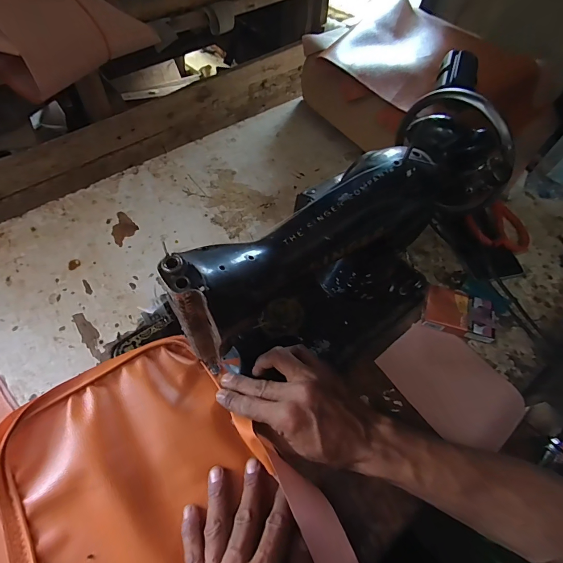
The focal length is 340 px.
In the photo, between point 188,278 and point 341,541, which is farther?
point 341,541

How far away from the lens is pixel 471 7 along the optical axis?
676 millimetres

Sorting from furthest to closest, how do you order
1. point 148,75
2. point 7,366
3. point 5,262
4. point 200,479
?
point 148,75, point 5,262, point 7,366, point 200,479

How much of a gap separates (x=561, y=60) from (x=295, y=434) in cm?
73.1

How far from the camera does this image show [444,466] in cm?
30.8

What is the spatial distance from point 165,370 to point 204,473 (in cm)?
11.2

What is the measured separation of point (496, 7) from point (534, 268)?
50.7 centimetres

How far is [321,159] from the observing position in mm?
567

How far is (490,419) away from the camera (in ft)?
1.255

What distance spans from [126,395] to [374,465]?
10.07 inches

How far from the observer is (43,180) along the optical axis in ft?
1.881

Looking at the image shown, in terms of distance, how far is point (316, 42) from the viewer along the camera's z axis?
0.548 m

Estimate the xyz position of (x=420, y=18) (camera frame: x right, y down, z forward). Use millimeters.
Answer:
(249, -469, 615)

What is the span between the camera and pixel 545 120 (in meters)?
0.629

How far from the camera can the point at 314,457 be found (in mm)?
309

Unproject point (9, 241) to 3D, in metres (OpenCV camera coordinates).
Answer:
(-0.360, -0.053, 0.456)

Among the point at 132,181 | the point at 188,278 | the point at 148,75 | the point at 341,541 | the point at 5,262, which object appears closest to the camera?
the point at 188,278

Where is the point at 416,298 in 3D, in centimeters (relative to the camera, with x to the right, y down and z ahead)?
(17.9, 2.2, 45.6)

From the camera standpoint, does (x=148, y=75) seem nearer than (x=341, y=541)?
No

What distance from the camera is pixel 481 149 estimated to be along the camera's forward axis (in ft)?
1.055

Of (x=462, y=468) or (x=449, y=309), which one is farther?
(x=449, y=309)

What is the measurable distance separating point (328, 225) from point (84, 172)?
51.9 cm

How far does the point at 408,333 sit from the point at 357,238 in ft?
0.615
